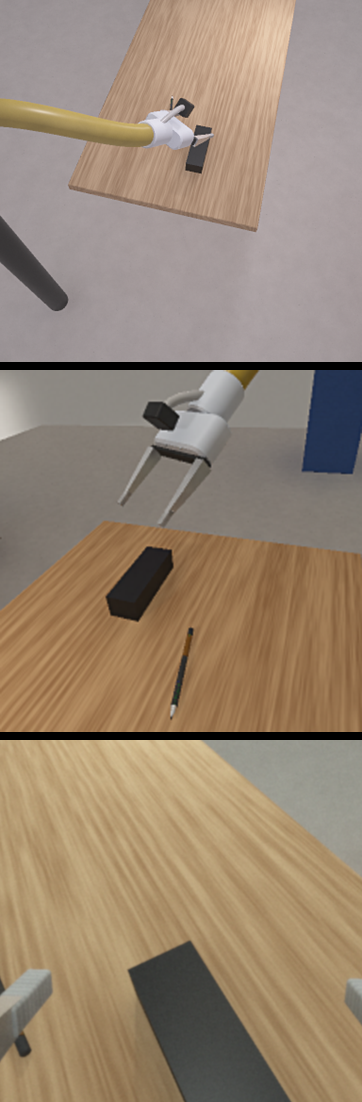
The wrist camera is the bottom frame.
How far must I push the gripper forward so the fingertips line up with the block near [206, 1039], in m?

About 0.074 meters.

